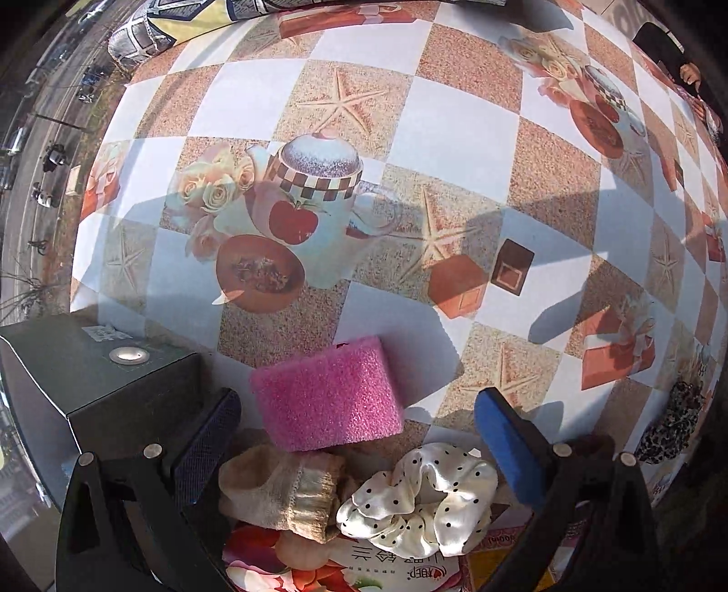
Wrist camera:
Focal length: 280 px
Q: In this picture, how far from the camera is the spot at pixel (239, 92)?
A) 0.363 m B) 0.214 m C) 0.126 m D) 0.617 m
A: C)
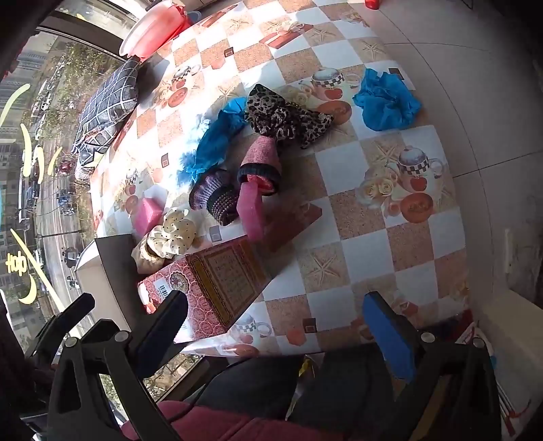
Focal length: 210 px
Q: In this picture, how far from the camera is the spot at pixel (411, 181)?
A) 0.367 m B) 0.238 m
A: B)
